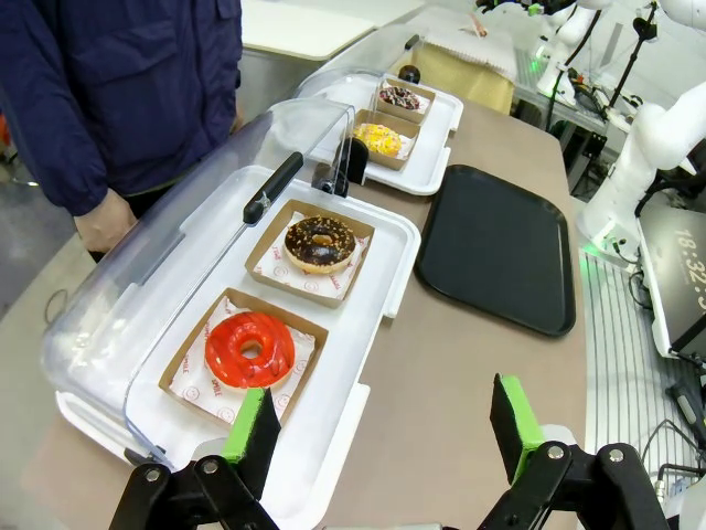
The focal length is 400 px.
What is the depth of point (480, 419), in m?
0.426
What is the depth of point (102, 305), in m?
0.393
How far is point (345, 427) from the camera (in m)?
0.371
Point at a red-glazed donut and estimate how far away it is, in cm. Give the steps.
Position in the image: (246, 330)
Endpoints: (205, 350), (293, 350)
Apparent size = 293 - 205 = 88 px
Real size ≈ 9.2 cm
Depth = focal length · real size / apparent size = 400 · 9.2 / 88 = 41.8 cm
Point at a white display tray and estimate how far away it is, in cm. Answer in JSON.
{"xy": [300, 485], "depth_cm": 34.3}
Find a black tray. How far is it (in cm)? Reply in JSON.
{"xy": [493, 253], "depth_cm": 61.4}
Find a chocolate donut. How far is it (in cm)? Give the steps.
Position in the image: (320, 243)
Endpoints: (286, 237), (352, 252)
Apparent size = √((352 - 286)² + (252 - 237)²) = 68 px
Real size ≈ 8.7 cm
Depth = focal length · real size / apparent size = 400 · 8.7 / 68 = 51.2 cm
